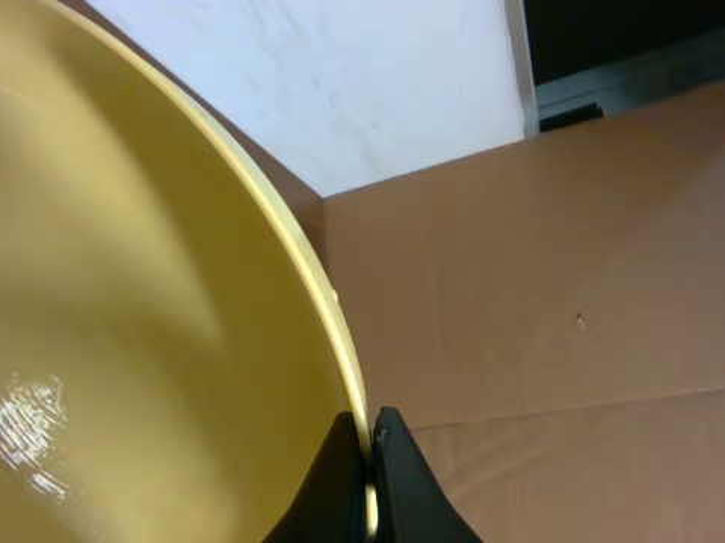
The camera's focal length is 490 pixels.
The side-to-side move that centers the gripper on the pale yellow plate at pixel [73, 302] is 3.1 inches to the left.
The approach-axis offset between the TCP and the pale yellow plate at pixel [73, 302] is 1.9 inches.
